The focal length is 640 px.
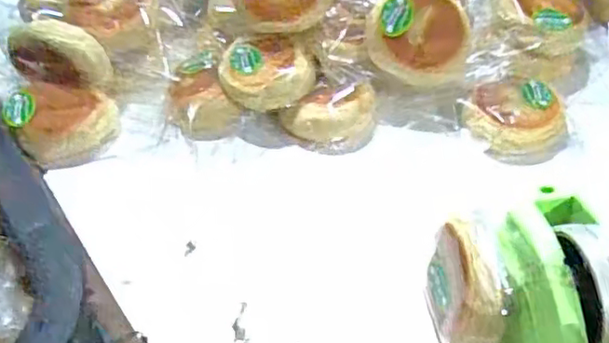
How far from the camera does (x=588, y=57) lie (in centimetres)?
66.9

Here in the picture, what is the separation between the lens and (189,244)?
540mm

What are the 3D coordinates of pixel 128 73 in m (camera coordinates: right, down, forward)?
(-0.170, -0.095, 0.618)

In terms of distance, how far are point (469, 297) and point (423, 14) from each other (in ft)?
0.936

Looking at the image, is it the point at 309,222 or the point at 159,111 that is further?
the point at 159,111

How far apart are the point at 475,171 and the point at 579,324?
0.736 ft

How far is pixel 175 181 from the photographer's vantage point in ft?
1.935

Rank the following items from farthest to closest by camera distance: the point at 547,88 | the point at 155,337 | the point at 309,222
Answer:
the point at 547,88 > the point at 309,222 > the point at 155,337

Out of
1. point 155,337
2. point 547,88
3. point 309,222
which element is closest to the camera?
point 155,337

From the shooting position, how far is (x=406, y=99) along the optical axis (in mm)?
623

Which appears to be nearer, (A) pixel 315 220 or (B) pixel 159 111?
(A) pixel 315 220

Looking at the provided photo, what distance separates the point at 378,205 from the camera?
1.853 feet

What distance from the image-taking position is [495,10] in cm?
66.1

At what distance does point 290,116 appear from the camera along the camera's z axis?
0.608 meters

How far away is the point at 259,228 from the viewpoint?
0.552 metres

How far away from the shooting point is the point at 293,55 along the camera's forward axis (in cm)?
60.3

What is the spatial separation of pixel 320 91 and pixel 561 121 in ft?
0.763

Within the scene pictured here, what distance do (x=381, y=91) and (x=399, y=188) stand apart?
10.9 cm

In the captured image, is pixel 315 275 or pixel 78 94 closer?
pixel 315 275

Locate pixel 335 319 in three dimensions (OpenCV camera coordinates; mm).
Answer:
(24, 113, 491)

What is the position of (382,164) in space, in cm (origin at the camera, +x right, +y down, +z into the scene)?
(7.2, -0.6, 59.3)

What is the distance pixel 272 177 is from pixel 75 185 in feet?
0.581

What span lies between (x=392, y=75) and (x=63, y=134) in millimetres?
312
